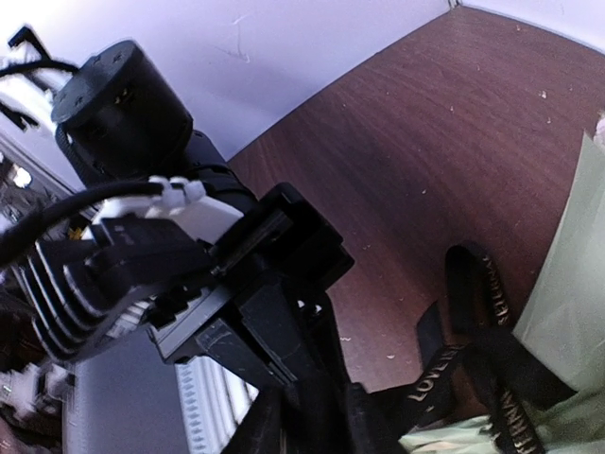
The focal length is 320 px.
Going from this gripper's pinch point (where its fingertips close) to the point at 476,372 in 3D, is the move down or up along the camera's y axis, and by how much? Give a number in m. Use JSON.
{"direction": "down", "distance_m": 0.054}

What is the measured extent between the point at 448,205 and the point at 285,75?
18.09 inches

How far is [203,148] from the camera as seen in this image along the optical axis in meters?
0.189

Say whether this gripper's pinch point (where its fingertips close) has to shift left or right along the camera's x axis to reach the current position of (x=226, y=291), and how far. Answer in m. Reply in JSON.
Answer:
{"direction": "left", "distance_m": 0.034}

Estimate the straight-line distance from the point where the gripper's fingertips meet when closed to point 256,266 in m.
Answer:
0.056

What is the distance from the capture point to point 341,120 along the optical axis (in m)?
0.526

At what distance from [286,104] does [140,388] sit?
0.627m

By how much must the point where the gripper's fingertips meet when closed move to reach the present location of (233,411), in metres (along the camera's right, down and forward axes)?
(-0.089, 0.170, 0.242)

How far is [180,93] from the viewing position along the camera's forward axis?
23.00 inches

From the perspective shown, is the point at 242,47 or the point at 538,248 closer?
the point at 538,248

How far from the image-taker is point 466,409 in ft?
0.730

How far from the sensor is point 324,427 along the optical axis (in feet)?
0.234

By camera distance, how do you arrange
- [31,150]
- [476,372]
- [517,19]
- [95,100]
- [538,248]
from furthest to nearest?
[31,150]
[517,19]
[538,248]
[476,372]
[95,100]

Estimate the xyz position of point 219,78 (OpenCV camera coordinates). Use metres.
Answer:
(-0.178, -0.297, 0.591)

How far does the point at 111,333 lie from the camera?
0.072 meters

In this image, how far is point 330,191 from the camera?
44.9 centimetres

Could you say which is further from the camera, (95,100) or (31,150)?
(31,150)

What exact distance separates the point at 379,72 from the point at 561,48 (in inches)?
13.58

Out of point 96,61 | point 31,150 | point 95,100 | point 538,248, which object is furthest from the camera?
point 31,150

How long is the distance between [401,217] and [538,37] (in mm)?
436

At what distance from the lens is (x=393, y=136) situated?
444 mm

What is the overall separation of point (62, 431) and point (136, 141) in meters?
0.802

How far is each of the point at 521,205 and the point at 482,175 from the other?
6.2 cm

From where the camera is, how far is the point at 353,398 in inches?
3.06

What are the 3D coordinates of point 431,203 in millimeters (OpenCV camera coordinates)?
(145, -25, 354)

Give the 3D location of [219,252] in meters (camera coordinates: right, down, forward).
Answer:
(-0.037, 0.011, 0.133)

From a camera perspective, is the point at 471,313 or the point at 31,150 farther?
the point at 31,150
